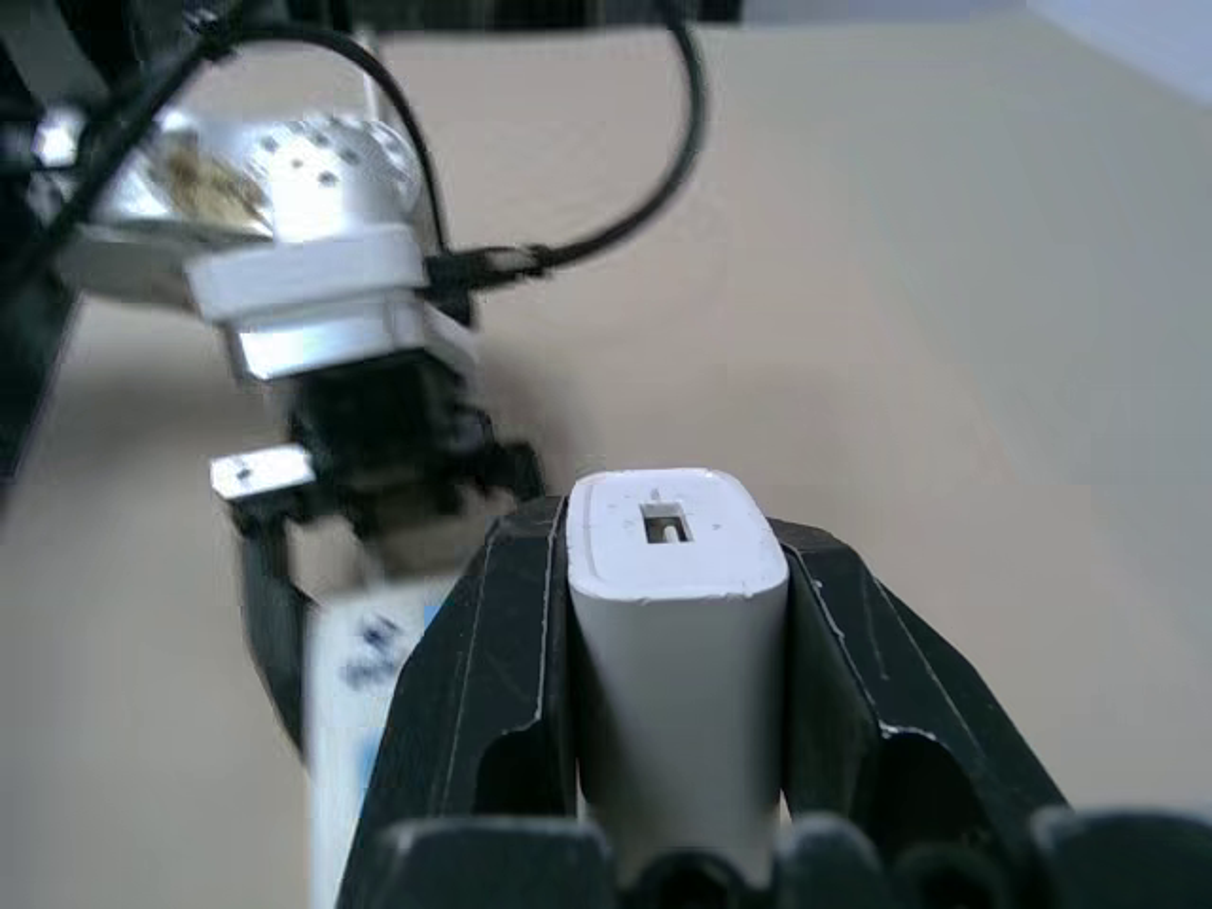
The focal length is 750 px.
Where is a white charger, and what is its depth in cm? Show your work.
Location: (675, 557)
Edge pixels: (580, 677), (781, 677)
Size in the image = 781 - 580 = 201 px
True size: about 2.0 cm
Depth = focal length * true size / size in the image = 750 * 2.0 / 201 = 7.5 cm
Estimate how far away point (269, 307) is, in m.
0.161
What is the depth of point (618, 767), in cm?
7.4
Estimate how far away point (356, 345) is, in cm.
17.0
